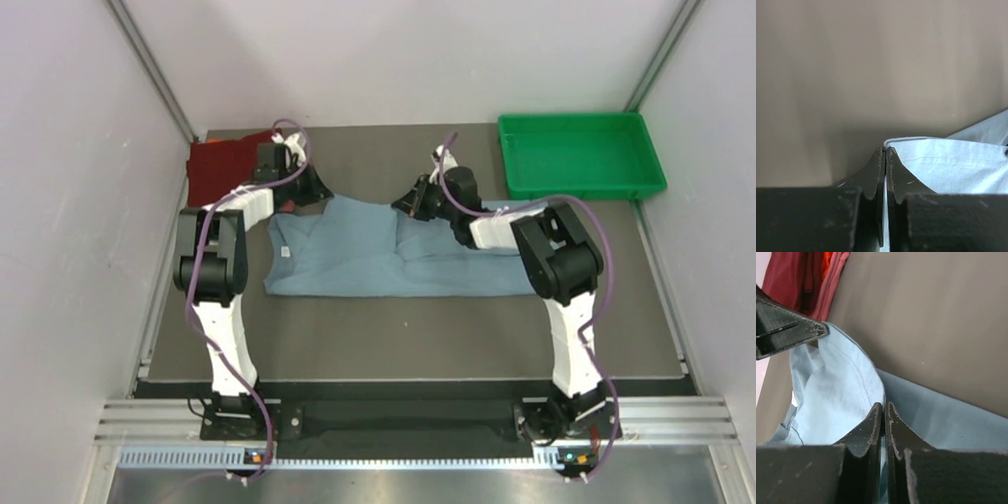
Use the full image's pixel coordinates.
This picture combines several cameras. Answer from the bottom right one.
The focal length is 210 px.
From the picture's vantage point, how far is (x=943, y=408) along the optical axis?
6.44 inches

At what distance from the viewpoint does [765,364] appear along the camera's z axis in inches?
24.74

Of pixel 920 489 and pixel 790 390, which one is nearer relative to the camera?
pixel 920 489

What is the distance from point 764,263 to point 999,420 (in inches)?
25.86

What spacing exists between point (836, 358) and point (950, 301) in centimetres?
13.6

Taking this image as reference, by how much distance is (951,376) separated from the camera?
169 mm

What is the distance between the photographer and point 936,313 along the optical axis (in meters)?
0.191

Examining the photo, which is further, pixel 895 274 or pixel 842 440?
pixel 895 274

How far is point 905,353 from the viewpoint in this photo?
21.1 cm

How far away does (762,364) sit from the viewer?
622 millimetres

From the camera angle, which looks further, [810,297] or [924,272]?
[810,297]

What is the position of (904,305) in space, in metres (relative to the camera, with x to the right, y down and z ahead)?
(0.025, -0.079, 0.225)

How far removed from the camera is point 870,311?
26.8 centimetres

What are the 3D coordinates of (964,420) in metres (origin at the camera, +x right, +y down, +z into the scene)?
(0.061, 0.032, 0.149)

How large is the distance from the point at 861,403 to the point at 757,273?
1.809 ft

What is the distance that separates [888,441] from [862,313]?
8.97 inches

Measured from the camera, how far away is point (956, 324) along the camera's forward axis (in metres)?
0.174
